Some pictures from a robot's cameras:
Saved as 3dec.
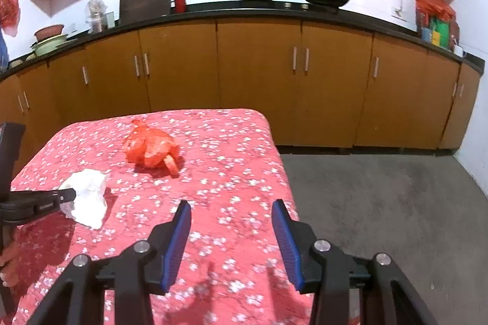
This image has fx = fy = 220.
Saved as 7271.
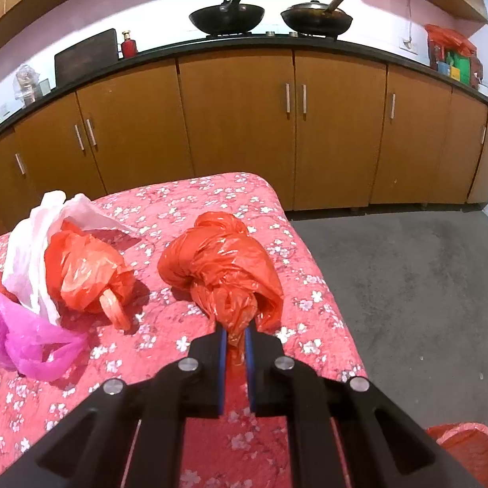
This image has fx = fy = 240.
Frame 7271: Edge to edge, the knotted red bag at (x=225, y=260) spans 4.9 cm.
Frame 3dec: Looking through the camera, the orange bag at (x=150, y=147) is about 27.7 cm away.
